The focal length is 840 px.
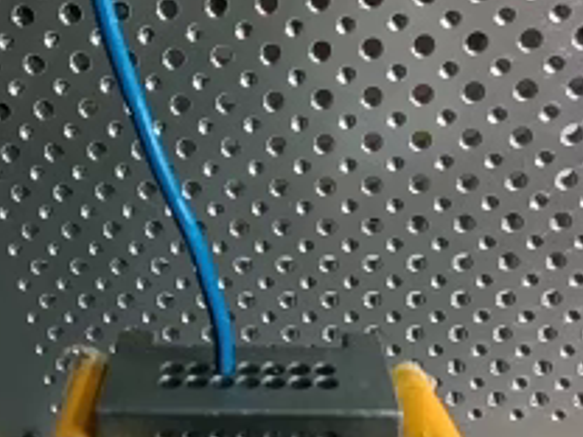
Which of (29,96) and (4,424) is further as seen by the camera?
(4,424)

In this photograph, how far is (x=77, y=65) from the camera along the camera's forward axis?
35.4 cm

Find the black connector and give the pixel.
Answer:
(242,399)

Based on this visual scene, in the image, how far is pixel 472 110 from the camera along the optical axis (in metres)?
0.35

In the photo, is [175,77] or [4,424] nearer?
[175,77]

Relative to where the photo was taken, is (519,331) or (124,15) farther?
(519,331)

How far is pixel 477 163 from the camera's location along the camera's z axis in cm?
36.2

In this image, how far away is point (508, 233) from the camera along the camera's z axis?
1.238 ft

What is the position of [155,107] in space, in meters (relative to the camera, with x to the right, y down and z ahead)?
(-0.058, -0.047, 0.359)

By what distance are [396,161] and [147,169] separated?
10.9cm

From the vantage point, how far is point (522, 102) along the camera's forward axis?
1.143ft

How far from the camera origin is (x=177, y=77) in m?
0.35

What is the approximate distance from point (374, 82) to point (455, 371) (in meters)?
0.15

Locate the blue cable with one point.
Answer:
(161,169)

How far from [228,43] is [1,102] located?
0.10m

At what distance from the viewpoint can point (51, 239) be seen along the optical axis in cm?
39.4

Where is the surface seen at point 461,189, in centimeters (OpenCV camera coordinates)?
(7.3, -1.2, 36.9)

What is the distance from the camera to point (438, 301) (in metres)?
0.40

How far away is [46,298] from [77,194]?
0.07 meters
